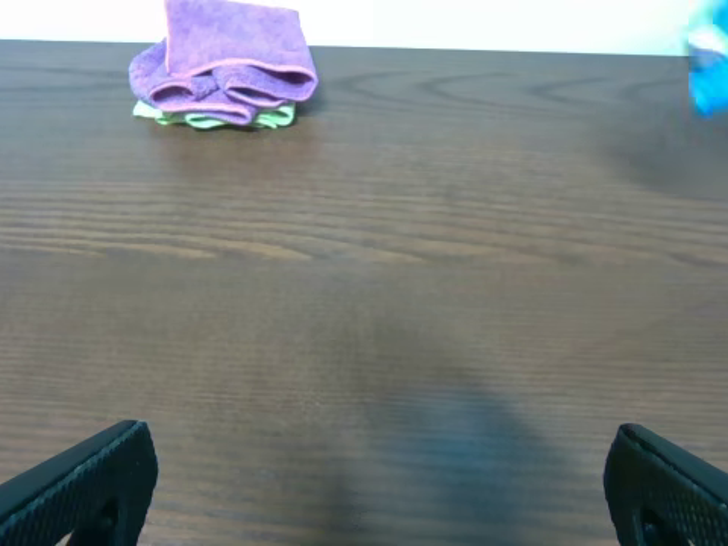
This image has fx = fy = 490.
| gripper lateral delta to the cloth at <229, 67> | Left by 11.8 centimeters. |
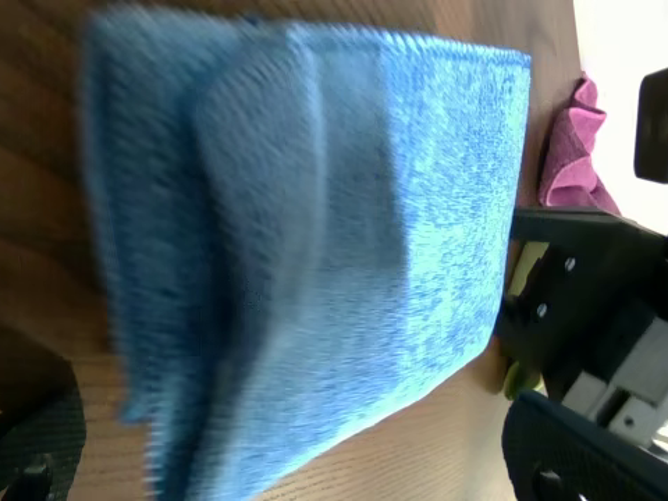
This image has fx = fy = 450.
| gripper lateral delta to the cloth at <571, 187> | Right by 27.3 centimeters. |
